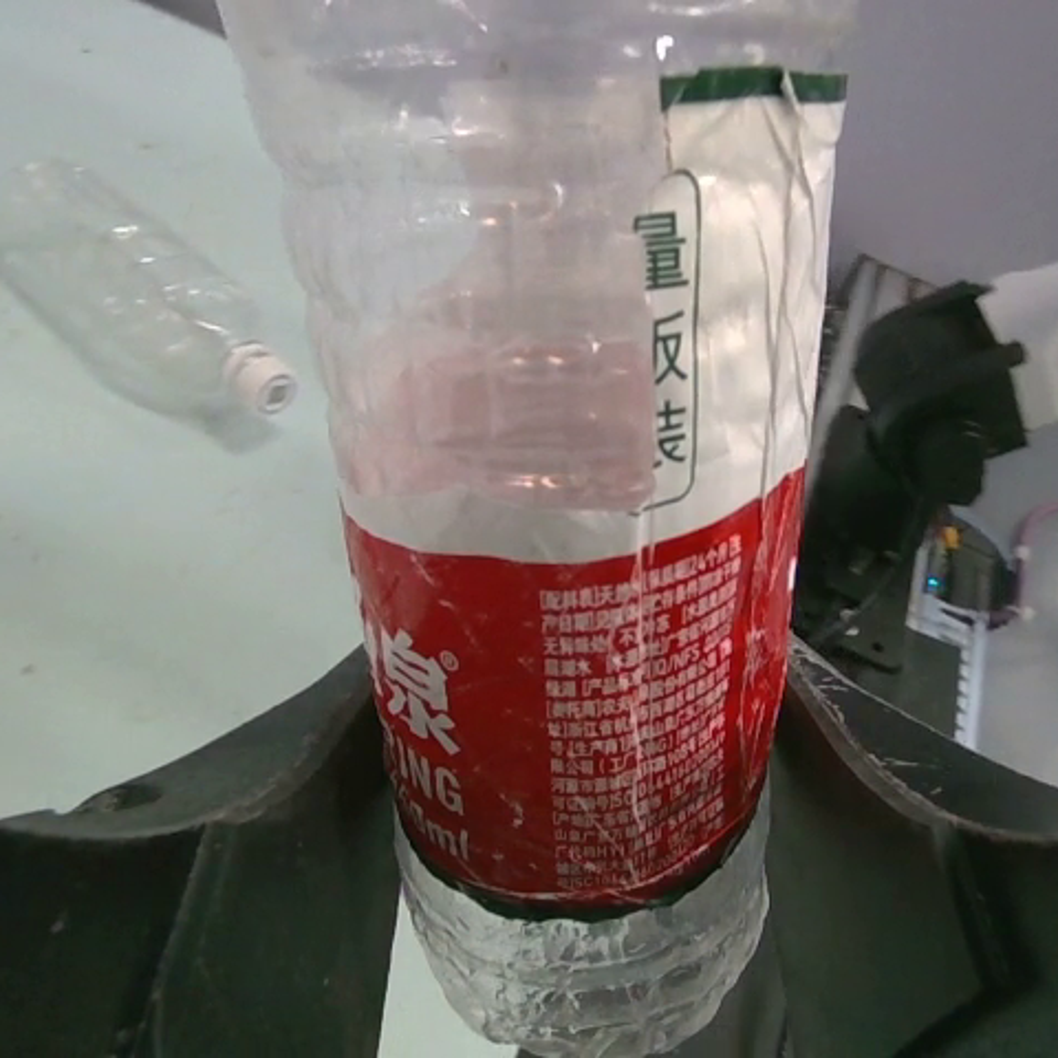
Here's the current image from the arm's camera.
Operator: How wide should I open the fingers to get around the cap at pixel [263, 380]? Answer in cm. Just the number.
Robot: 3.7
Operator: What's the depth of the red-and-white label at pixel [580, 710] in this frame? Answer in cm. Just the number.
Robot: 8.6
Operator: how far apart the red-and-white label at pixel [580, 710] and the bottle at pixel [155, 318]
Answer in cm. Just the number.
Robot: 50.2
